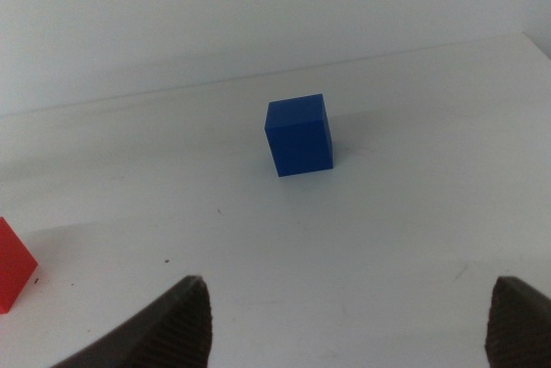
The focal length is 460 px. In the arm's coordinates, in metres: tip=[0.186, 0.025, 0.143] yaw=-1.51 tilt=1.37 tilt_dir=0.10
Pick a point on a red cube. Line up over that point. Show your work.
Red cube: at (12, 267)
Spot straight below the gripper: below the picture
Error right in the picture ≈ -0.266 m
Error up in the picture ≈ 0.176 m
Picture right, in the arm's axes = (cos(yaw), sin(yaw)) = (cos(-1.51), sin(-1.51)) = (0.061, -0.998)
Picture up, in the arm's axes = (-sin(yaw), cos(yaw)) = (0.998, 0.061)
Move = error right * picture right + error up * picture up = -0.266 * (0.061, -0.998) + 0.176 * (0.998, 0.061) = (0.159, 0.276) m
New position = tip + move = (0.186, 0.025) + (0.159, 0.276) = (0.345, 0.301) m
Length of the move = sqrt(0.159^2 + 0.276^2) = 0.319 m
Lined up before moving (within 0.02 m)? 0.319 >= 0.02, so no
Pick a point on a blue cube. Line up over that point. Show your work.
Blue cube: at (301, 135)
Spot straight below the gripper: below the picture
Error right in the picture ≈ -0.044 m
Error up in the picture ≈ 0.275 m
Picture right, in the arm's axes = (cos(yaw), sin(yaw)) = (cos(-1.51), sin(-1.51)) = (0.061, -0.998)
Picture up, in the arm's axes = (-sin(yaw), cos(yaw)) = (0.998, 0.061)
Move = error right * picture right + error up * picture up = -0.044 * (0.061, -0.998) + 0.275 * (0.998, 0.061) = (0.272, 0.061) m
New position = tip + move = (0.186, 0.025) + (0.272, 0.061) = (0.458, 0.086) m
Length of the move = sqrt(0.272^2 + 0.061^2) = 0.279 m
Lined up before moving (within 0.02 m)? 0.279 >= 0.02, so no
